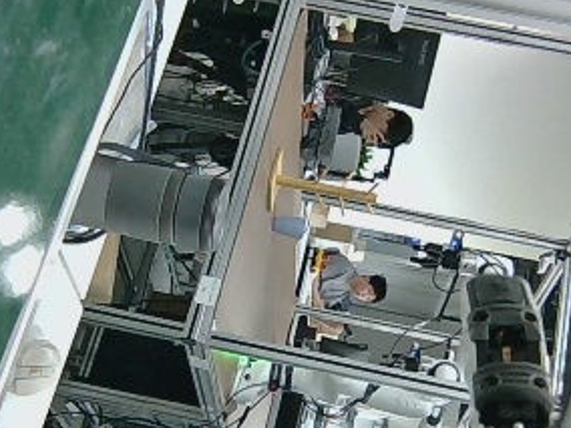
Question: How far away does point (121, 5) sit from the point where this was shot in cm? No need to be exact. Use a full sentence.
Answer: The distance from the camera to point (121, 5) comes out to 32 cm.

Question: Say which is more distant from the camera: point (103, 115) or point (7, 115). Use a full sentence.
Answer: Of point (103, 115) and point (7, 115), the more remote from the camera is point (103, 115).

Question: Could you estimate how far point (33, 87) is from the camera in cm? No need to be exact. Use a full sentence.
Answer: Point (33, 87) sits 25 cm from the camera.

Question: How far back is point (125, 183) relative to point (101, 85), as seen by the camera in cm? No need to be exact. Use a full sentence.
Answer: Relative to point (101, 85), point (125, 183) is further back by 57 cm.

